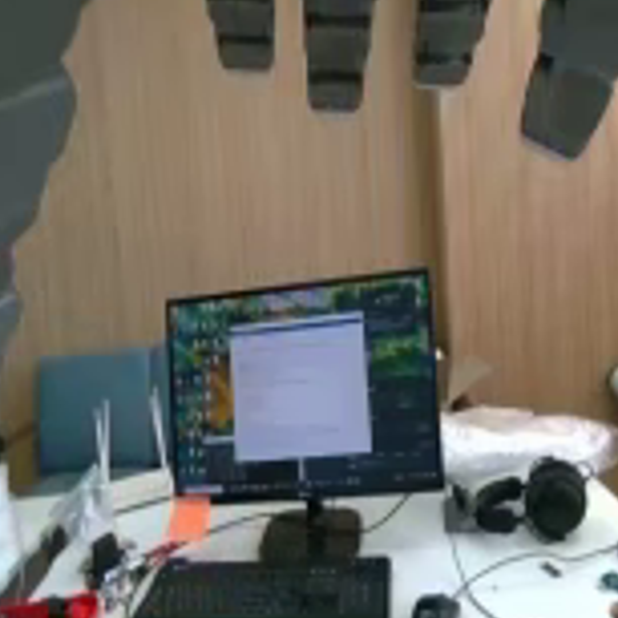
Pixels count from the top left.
measured depth of the surface at (405, 228) ... 287 cm
the monitor at (300, 381) camera range ... 111 cm
less depth (the surface at (563, 187) vs the black keyboard at (264, 595)) ... the black keyboard at (264, 595)
viewer distance to the surface at (228, 127) ... 283 cm
the surface at (498, 131) depth estimate ... 258 cm
